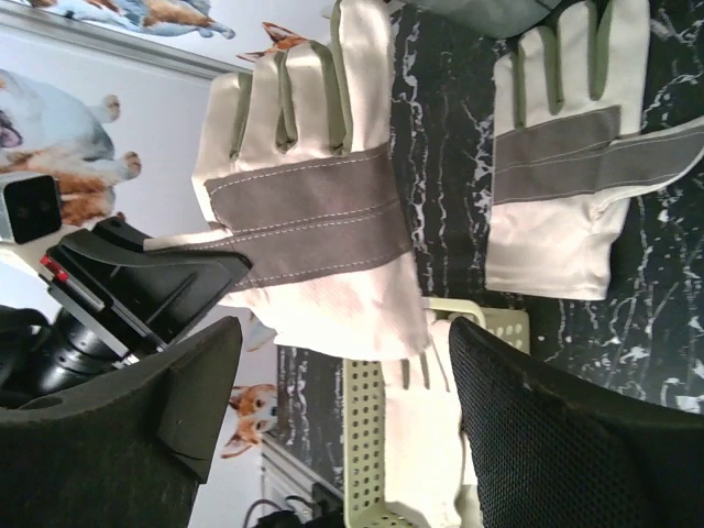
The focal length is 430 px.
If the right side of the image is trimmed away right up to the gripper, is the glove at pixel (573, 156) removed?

yes

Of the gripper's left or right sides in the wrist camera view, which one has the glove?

right

